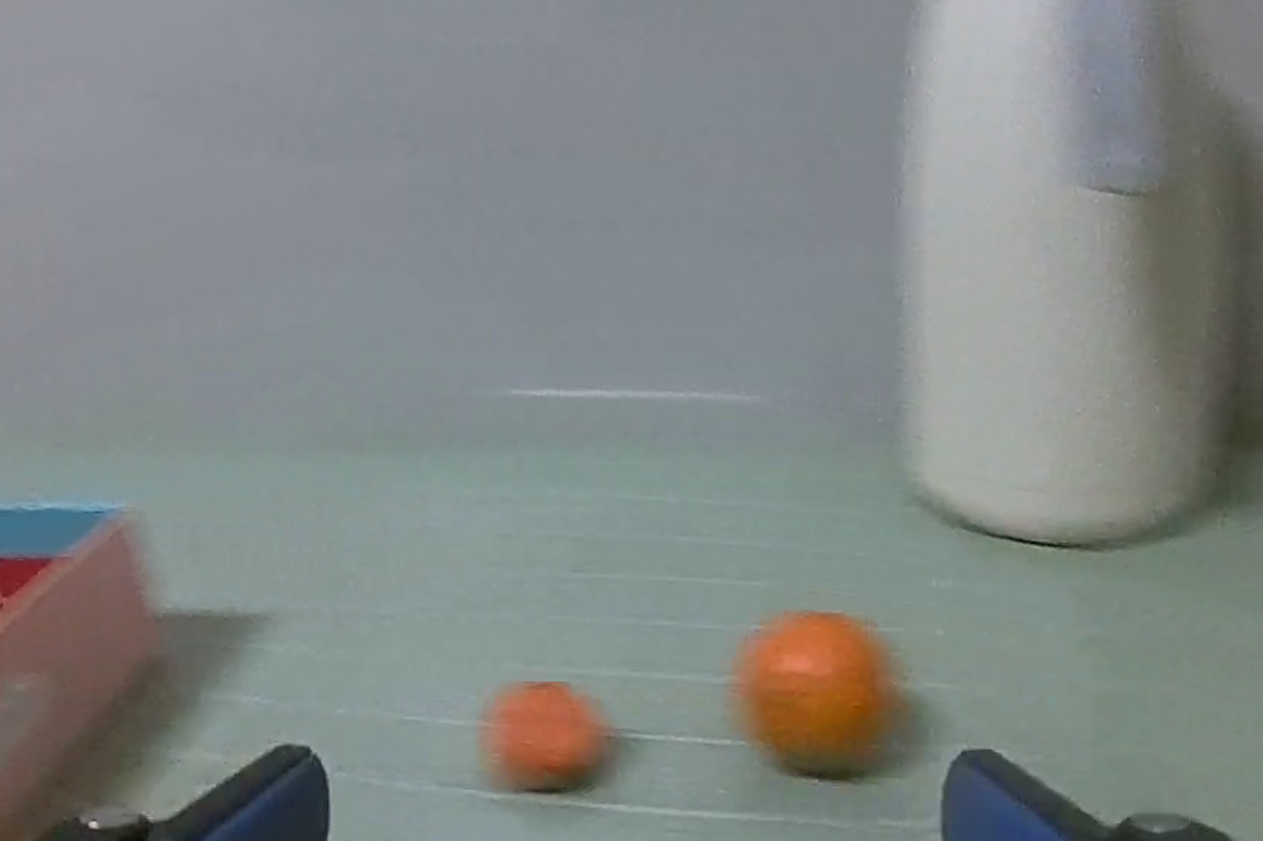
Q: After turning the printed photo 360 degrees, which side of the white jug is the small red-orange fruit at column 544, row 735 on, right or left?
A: left
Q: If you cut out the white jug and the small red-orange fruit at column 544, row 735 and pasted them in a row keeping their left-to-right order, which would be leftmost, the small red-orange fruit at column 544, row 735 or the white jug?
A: the small red-orange fruit
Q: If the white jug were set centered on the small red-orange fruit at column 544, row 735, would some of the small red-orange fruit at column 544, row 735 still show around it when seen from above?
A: no
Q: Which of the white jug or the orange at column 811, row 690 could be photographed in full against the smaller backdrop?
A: the orange
